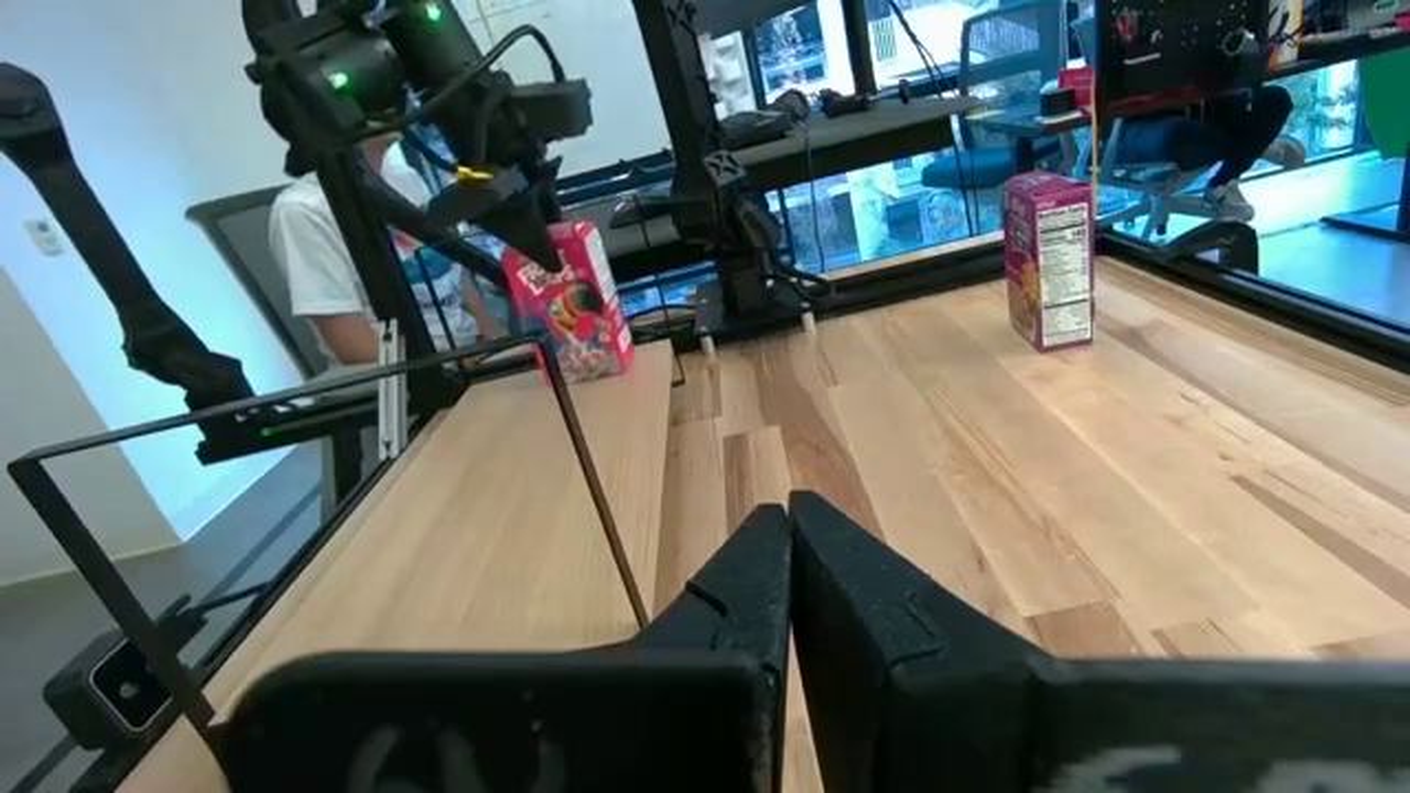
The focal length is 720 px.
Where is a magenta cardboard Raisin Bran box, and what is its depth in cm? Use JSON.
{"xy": [1045, 199], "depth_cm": 51.2}
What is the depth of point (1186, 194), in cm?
309.0
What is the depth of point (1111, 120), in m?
2.245
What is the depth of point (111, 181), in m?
2.560
